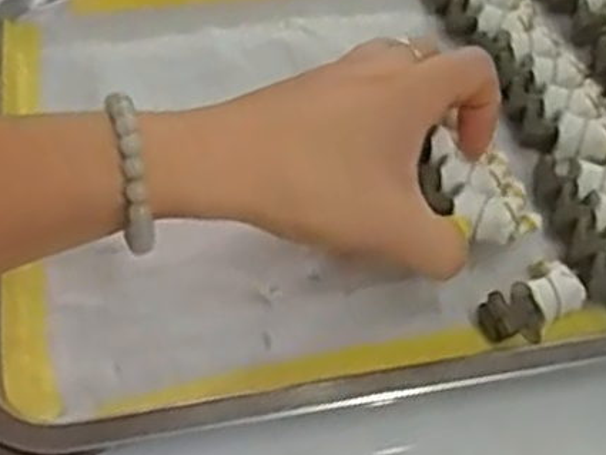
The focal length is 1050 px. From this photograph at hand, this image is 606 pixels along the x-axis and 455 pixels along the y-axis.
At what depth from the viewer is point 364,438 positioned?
37.1 cm

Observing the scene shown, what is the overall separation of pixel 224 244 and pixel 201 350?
0.142 feet

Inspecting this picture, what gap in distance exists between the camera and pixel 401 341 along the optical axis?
0.395 m

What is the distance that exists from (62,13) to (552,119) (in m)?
0.243

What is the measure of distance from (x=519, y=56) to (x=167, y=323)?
200 mm

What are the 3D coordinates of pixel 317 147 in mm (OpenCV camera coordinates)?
(5, -27, 351)

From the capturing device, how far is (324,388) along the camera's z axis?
0.377 meters

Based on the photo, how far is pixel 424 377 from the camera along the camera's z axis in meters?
0.375

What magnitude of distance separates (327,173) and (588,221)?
0.123 meters

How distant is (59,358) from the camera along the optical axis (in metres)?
0.395

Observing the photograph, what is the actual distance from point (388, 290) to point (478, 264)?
37 millimetres

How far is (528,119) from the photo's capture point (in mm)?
446

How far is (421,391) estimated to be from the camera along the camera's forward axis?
0.374 meters

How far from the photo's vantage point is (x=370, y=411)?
374 millimetres

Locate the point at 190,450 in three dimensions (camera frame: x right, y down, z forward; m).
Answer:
(-0.038, 0.075, 0.366)

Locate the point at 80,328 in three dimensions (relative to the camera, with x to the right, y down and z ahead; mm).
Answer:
(-83, 37, 401)

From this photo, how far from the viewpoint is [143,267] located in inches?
16.35
